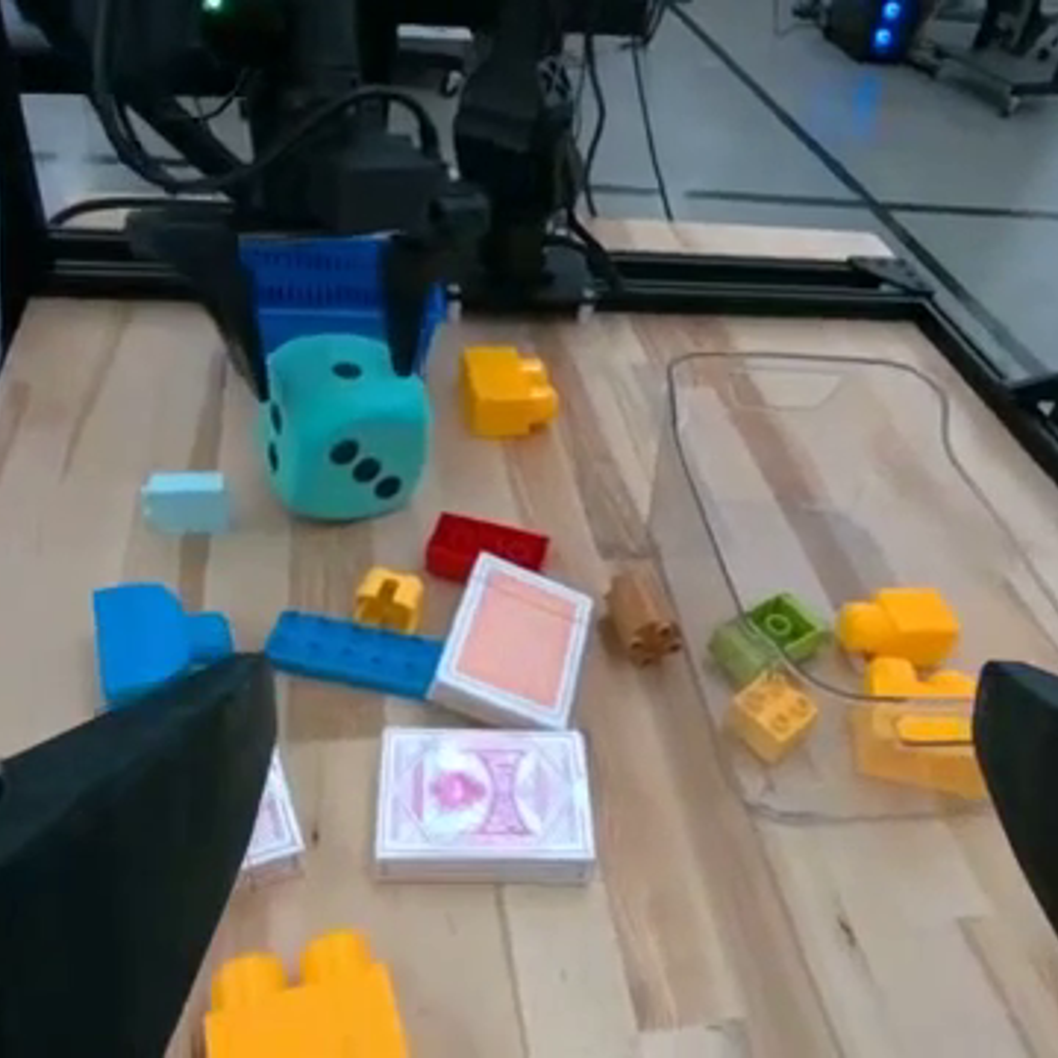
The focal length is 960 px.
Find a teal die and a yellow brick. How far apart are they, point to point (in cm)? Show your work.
Teal die: at (342, 412), depth: about 51.2 cm
Yellow brick: at (771, 709), depth: about 42.4 cm
Gap in the image plane: about 25.2 cm
Depth gap = 51.2 - 42.4 = 8.8 cm
Distance = sqrt(gap in the image plane^2 + depth gap^2) = sqrt(25.2^2 + 8.8^2) = 26.7 cm
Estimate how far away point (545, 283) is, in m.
0.760
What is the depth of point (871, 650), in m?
0.517
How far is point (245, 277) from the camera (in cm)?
45.5
